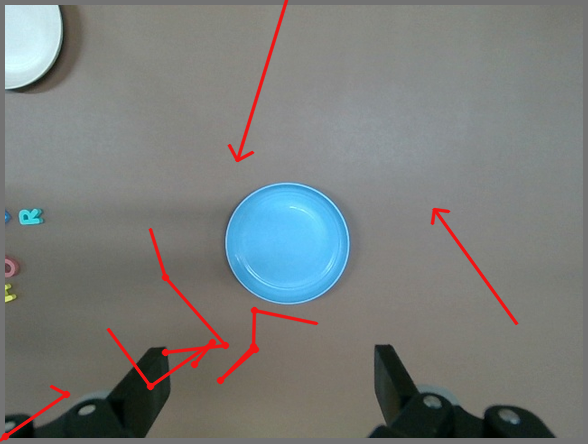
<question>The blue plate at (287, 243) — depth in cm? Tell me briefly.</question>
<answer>Somewhere near 57.2 centimeters.</answer>
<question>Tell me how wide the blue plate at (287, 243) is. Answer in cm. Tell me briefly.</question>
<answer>The blue plate at (287, 243): about 19.9 centimeters.</answer>
